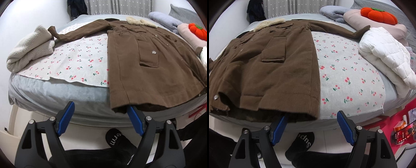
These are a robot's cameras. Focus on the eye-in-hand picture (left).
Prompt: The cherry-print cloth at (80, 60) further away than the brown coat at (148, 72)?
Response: yes

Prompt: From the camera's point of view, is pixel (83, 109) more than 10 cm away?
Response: yes

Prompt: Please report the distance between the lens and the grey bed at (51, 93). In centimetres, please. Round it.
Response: 18 cm

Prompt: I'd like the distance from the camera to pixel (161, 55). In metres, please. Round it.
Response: 0.18 m

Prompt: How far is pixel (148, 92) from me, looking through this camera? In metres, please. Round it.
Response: 0.11 m

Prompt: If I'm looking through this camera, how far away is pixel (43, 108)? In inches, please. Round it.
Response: 9 in

